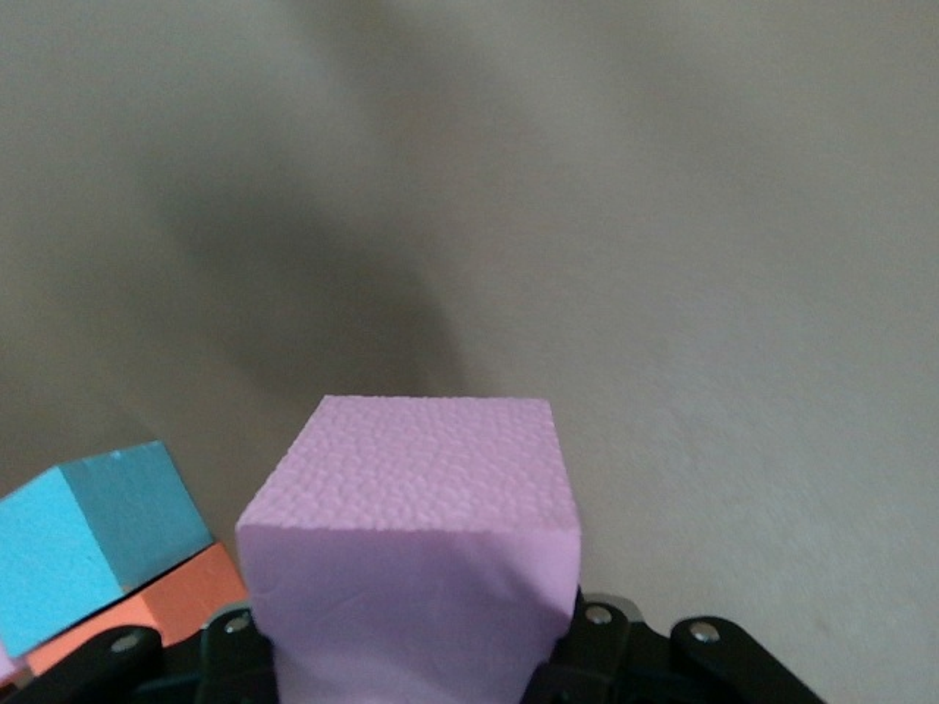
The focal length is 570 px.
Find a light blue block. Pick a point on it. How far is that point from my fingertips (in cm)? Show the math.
Where the fingertips would meet: at (435, 560), depth ≈ 16.4 cm
Light blue block: at (99, 524), depth ≈ 22.7 cm
Forward = object depth - fingertip depth = 22.7 - 16.4 = 6.3 cm
Right of the fingertips ≈ -14.0 cm
Down from the fingertips ≈ 0.9 cm
Straight-line distance = √(forward² + right² + down²) = √(6.3² + (-14.0)² + 0.9²) = 15.4 cm
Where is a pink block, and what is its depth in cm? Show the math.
Position in the image: (408, 541)
Opposite edges: (239, 550), (578, 550)
Size in pixels = 578 - 239 = 339 px
Real size ≈ 5.8 cm
Distance from the camera = focal length × real size / size in pixels = 570 × 5.8 / 339 = 9.8 cm
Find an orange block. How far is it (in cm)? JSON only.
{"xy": [173, 605], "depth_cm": 23.5}
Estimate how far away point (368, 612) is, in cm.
10.0
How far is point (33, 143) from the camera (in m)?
0.294
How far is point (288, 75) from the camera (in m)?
0.276
